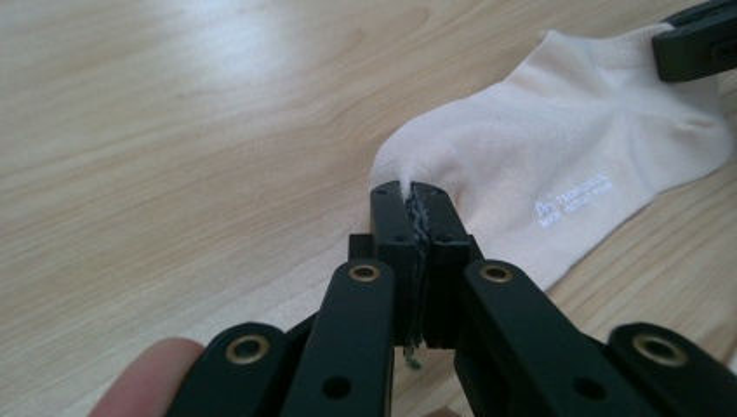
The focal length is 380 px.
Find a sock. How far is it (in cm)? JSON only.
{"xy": [551, 152], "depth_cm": 15.0}
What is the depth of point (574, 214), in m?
0.150
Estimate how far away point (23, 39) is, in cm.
18.1
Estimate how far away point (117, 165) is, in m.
0.151
